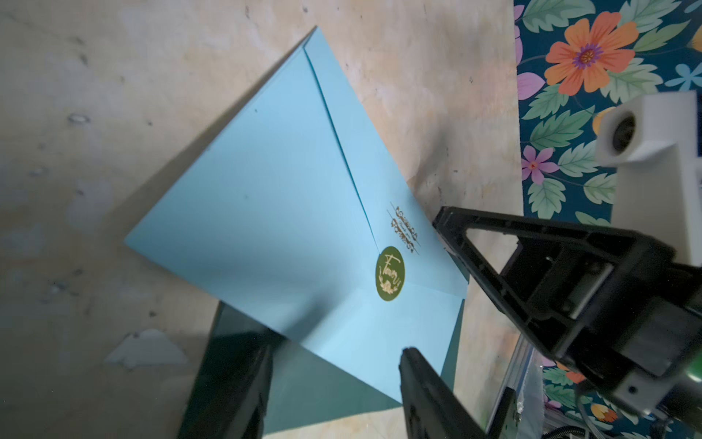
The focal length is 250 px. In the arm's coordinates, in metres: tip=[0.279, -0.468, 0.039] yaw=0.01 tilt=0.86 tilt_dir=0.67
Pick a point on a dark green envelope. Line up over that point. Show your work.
Dark green envelope: pixel (315, 383)
Where the gripper would land: (311, 342)
Gap right in the image ≈ 0.003 m
Gap up in the image ≈ -0.019 m
Image right, in the arm's axes = (cos(yaw), sin(yaw)) = (cos(0.01), sin(0.01)) = (1.000, 0.010)
Image up, in the arm's axes = (-sin(yaw), cos(yaw)) = (-0.010, 1.000)
Move = gap right · image right + gap up · image up = 0.003 · (1.000, 0.010) + (-0.019) · (-0.010, 1.000) = (0.003, -0.019) m
Target = tip + move = (0.279, -0.468) + (0.003, -0.019) = (0.282, -0.487) m
Distance to move = √(0.003² + (-0.019)²) = 0.019 m
Already lined up (within 0.02 m)? 0.019 < 0.02, so yes
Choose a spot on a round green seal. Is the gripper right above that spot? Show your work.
Round green seal: pixel (389, 274)
Where the gripper would land: (311, 342)
Gap right in the image ≈ 0.057 m
Gap up in the image ≈ 0.020 m
Image right, in the arm's axes = (cos(yaw), sin(yaw)) = (cos(0.01), sin(0.01)) = (1.000, 0.010)
Image up, in the arm's axes = (-sin(yaw), cos(yaw)) = (-0.010, 1.000)
Move = gap right · image right + gap up · image up = 0.057 · (1.000, 0.010) + 0.020 · (-0.010, 1.000) = (0.057, 0.021) m
Target = tip + move = (0.279, -0.468) + (0.057, 0.021) = (0.336, -0.447) m
Distance to move = √(0.057² + 0.021²) = 0.061 m
Lined up (within 0.02 m)? 0.061 ≥ 0.02, so no
